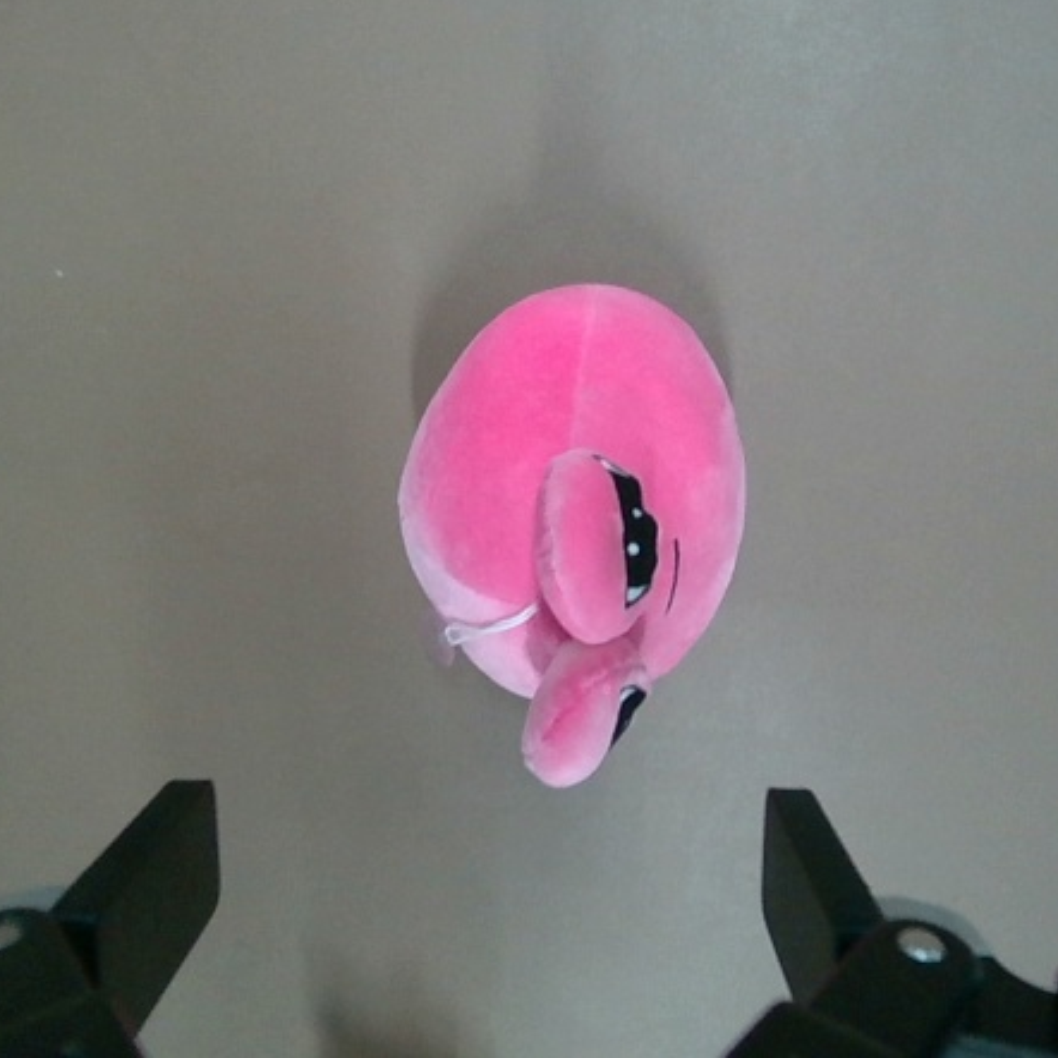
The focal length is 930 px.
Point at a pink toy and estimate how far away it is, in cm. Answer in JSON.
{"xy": [573, 484], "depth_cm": 30.6}
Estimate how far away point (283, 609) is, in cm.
52.3
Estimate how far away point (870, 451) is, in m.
0.46
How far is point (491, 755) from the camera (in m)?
0.54
